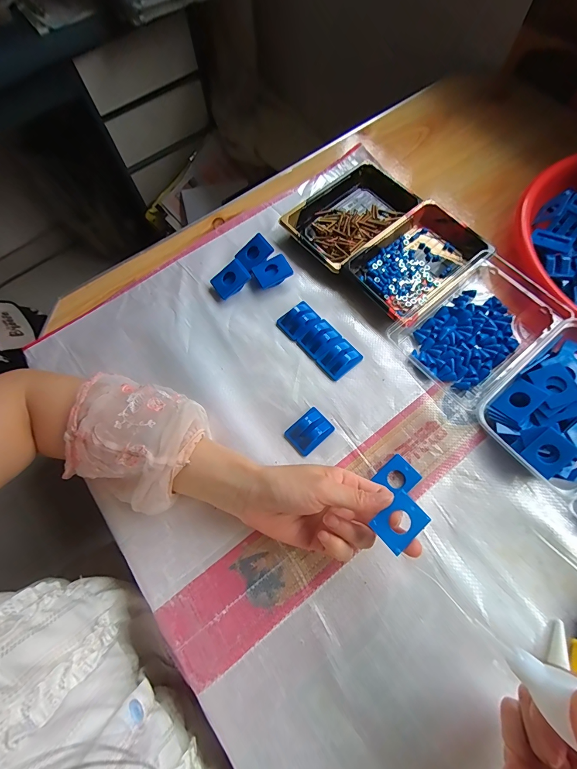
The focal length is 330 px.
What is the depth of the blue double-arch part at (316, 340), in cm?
38.9
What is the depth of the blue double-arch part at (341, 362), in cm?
37.9
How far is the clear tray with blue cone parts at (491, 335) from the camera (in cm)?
37.5
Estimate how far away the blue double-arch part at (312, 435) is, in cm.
35.1
